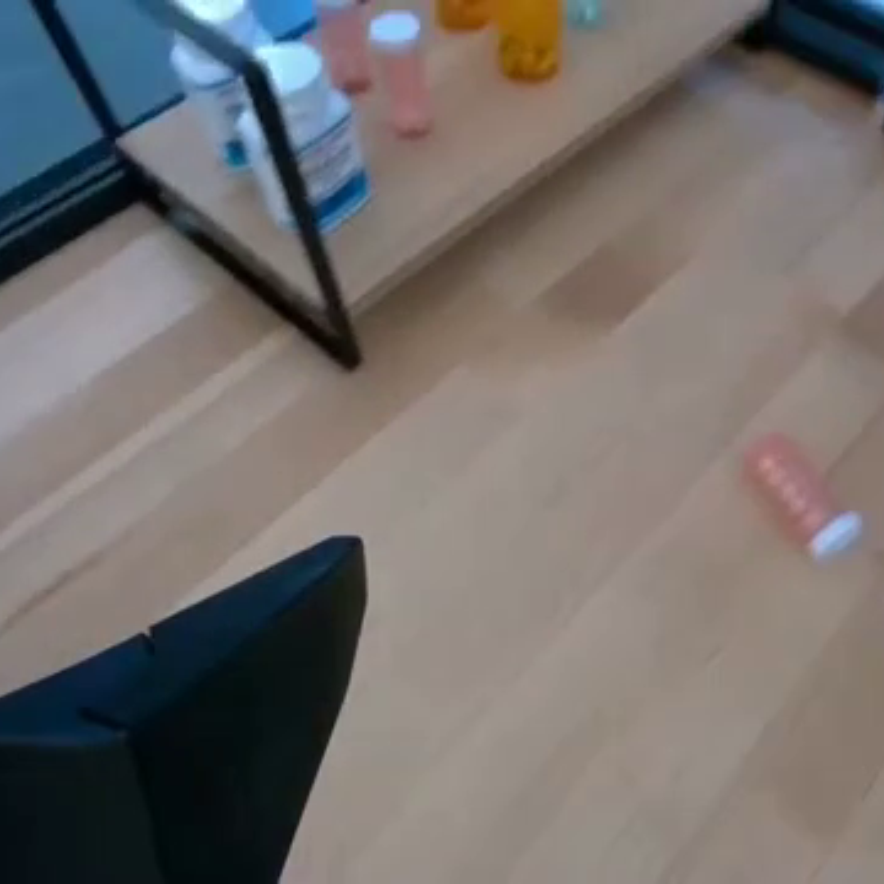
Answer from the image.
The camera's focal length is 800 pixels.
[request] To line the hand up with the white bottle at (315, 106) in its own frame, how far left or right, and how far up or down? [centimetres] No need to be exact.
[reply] 12 centimetres left and 8 centimetres up
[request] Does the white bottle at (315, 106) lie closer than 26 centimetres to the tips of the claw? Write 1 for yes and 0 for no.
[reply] 0
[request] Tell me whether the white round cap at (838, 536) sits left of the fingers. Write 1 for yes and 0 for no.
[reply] 0
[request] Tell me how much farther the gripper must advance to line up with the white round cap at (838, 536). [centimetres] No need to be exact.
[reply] 25 centimetres
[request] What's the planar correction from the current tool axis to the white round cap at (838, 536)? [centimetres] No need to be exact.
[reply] 12 centimetres right and 11 centimetres down
